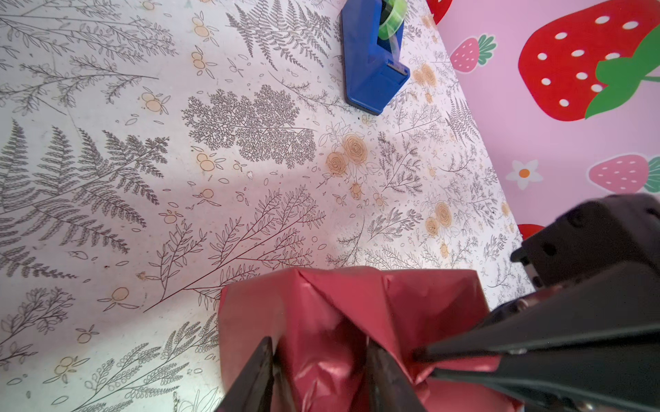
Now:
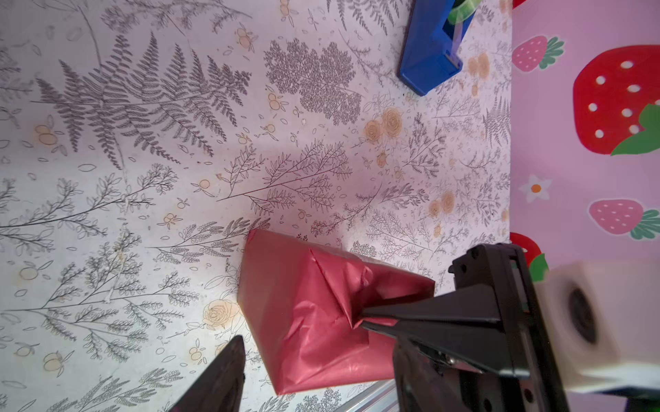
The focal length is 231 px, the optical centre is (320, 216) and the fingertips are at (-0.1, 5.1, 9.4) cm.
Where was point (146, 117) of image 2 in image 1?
[12, 229]
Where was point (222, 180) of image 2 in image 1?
[147, 279]
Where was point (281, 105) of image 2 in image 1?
[217, 163]
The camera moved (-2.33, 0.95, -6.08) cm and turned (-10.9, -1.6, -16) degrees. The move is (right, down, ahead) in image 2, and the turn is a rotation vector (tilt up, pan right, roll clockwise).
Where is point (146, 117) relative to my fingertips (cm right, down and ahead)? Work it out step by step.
Same point in image 1: (12, 229)
Lens distortion: small
With the camera's turn undone = (12, 229) rotated by (10.9, 1.6, 16) degrees = (31, 100)
Shift in x = 31 - 146 = -115 px
Pixels from centre = 31 - 320 = -289 px
Depth = (focal length * move right - pixels from centre * move ahead) / shift = (231 * (-2.33) - (-289) * (-6.08)) / (-115) = (-538.23 - 1757.12) / (-115) = -2295.35 / (-115) = 20.0 cm
Right of the camera: about -15.0 cm
Down from the camera: about -8.0 cm
From the fingertips = (right, down, depth) - fingertips = (-15.0, -8.0, 20.0) - (-0.1, 5.1, 9.4) = (-14.9, -13.1, 10.6) cm
Would the fingertips close on that exact spot? no
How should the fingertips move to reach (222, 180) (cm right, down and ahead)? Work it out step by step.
Same point in image 1: (147, 279)
Lens distortion: small
With the camera's turn undone = (147, 279) rotated by (10.9, 1.6, 16) degrees = (155, 186)
Shift in x = 155 - 222 = -67 px
Pixels from centre = 155 - 320 = -165 px
Depth = (focal length * move right - pixels from centre * move ahead) / shift = (231 * (-2.33) - (-165) * (-6.08)) / (-67) = (-538.23 - 1003.2) / (-67) = -1541.43 / (-67) = 23.0 cm
Right of the camera: about -9.8 cm
Down from the camera: about -3.4 cm
From the fingertips = (right, down, depth) - fingertips = (-9.8, -3.4, 23.0) - (-0.1, 5.1, 9.4) = (-9.7, -8.5, 13.6) cm
Would the fingertips close on that exact spot? no
